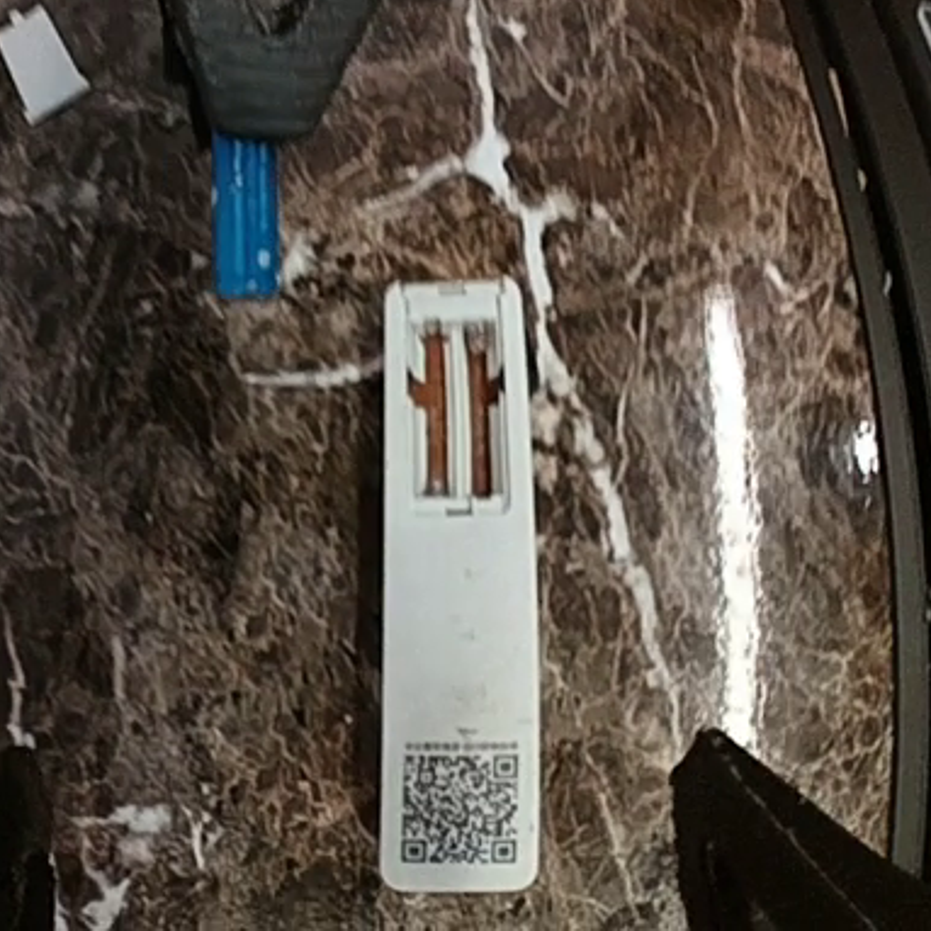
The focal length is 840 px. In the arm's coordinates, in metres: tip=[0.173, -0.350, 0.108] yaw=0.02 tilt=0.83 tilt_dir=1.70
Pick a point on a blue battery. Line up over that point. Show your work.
Blue battery: at (246, 200)
Where the gripper would land: (412, 746)
Offset right in the picture ~ -0.017 m
Offset up in the picture ~ 0.084 m
Picture right, in the arm's axes = (cos(yaw), sin(yaw)) = (cos(0.02), sin(0.02)) = (1.000, 0.020)
Picture up, in the arm's axes = (-sin(yaw), cos(yaw)) = (-0.020, 1.000)
Move = offset right * picture right + offset up * picture up = -0.017 * (1.000, 0.020) + 0.084 * (-0.020, 1.000) = (-0.019, 0.084) m
Target = tip + move = (0.173, -0.350) + (-0.019, 0.084) = (0.154, -0.266) m
Length of the move = sqrt((-0.019)**2 + 0.084**2) = 0.086 m
Lined up before the move (within 0.02 m)? 0.086 >= 0.02, so no
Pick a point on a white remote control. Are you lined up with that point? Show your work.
White remote control: at (460, 584)
Where the gripper would land: (412, 746)
Offset right in the picture ~ 0.012 m
Offset up in the picture ~ 0.037 m
Picture right, in the arm's axes = (cos(yaw), sin(yaw)) = (cos(0.02), sin(0.02)) = (1.000, 0.020)
Picture up, in the arm's axes = (-sin(yaw), cos(yaw)) = (-0.020, 1.000)
Move = offset right * picture right + offset up * picture up = 0.012 * (1.000, 0.020) + 0.037 * (-0.020, 1.000) = (0.011, 0.037) m
Target = tip + move = (0.173, -0.350) + (0.011, 0.037) = (0.184, -0.313) m
Length of the move = sqrt(0.011**2 + 0.037**2) = 0.039 m
Lined up (within 0.02 m)? 0.039 >= 0.02, so no
